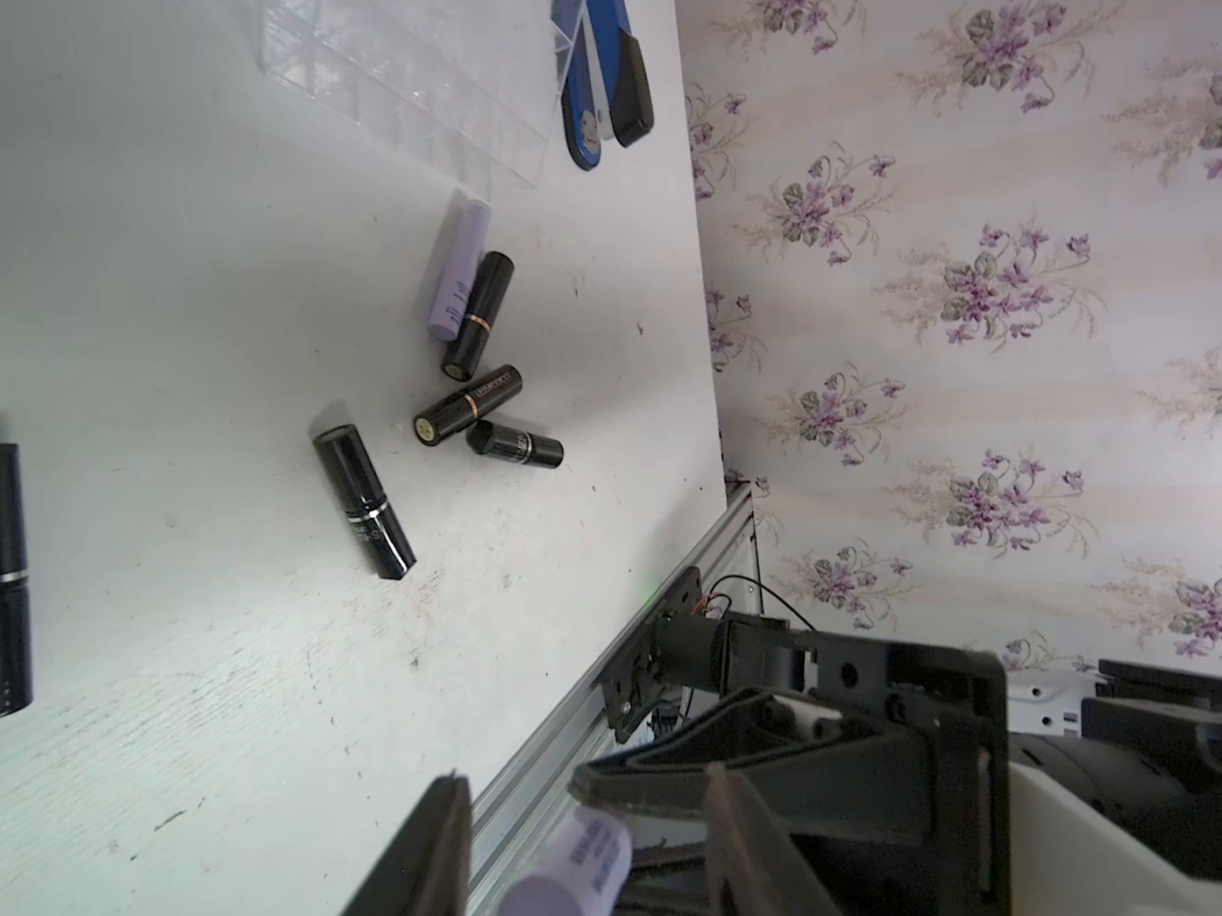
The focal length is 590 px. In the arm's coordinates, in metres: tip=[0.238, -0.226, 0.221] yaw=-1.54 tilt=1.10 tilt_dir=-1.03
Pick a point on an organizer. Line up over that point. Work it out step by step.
Organizer: at (401, 70)
Spot straight below the gripper: (65, 620)
Error right in the picture ≈ 0.144 m
Error up in the picture ≈ 0.247 m
Picture right, in the arm's axes = (cos(yaw), sin(yaw)) = (cos(-1.54), sin(-1.54)) = (0.031, -1.000)
Picture up, in the arm's axes = (-sin(yaw), cos(yaw)) = (1.000, 0.031)
Move = error right × picture right + error up × picture up = 0.144 × (0.031, -1.000) + 0.247 × (1.000, 0.031) = (0.251, -0.136) m
New position = tip + move = (0.238, -0.226) + (0.251, -0.136) = (0.489, -0.362) m
Length of the move = √(0.251² + (-0.136)²) = 0.285 m
Lined up before moving (within 0.02 m)? 0.285 ≥ 0.02, so no
